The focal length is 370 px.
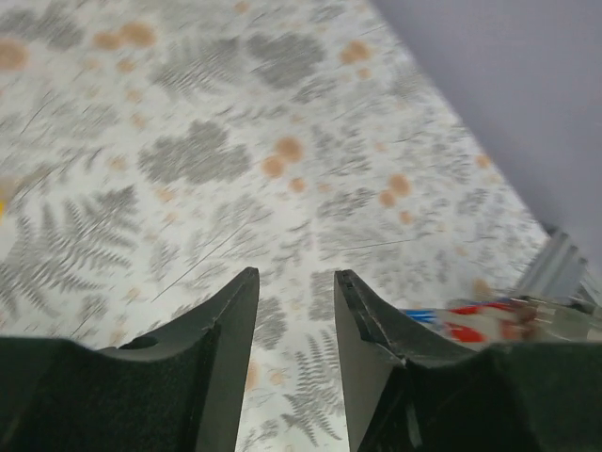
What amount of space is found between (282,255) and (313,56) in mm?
348

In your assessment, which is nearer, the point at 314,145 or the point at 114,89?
the point at 114,89

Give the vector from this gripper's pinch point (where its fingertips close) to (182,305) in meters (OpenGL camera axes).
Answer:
(-0.117, -0.056, -0.215)

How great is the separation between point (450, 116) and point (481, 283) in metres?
0.324

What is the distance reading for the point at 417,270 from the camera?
0.510 metres

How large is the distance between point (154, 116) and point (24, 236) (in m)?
0.189

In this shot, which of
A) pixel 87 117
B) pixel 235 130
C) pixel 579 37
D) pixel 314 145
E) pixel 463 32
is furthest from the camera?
pixel 463 32

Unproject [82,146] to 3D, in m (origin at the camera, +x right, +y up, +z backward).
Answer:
(-0.232, 0.089, -0.380)

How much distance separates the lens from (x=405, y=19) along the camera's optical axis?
72.3 centimetres

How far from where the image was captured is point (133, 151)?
401 millimetres

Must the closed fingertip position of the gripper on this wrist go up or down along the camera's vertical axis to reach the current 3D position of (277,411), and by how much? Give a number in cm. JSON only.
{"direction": "down", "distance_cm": 16.2}

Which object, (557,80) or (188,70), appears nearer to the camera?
(188,70)

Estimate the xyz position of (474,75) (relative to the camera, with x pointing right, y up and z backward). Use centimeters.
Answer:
(32.3, 29.2, -68.4)

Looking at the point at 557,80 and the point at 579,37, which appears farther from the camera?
the point at 557,80

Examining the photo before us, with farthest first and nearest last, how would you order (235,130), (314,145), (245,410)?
(314,145)
(235,130)
(245,410)

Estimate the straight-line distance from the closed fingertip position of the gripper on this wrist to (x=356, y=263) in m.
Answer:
0.331

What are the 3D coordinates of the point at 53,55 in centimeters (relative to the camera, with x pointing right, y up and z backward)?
(-27.9, 19.6, -40.3)

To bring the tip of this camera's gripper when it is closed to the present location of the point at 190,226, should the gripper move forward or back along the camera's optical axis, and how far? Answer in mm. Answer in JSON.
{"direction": "forward", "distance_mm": 248}

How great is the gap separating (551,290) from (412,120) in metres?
0.380

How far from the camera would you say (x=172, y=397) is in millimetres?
53

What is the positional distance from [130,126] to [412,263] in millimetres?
398

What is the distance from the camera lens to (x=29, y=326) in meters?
0.307

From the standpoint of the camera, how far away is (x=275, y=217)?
17.54 inches

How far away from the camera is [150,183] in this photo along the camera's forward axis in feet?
1.302

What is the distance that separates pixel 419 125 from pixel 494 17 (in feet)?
0.728

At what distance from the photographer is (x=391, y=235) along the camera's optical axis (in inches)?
20.25

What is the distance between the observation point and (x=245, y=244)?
417 mm
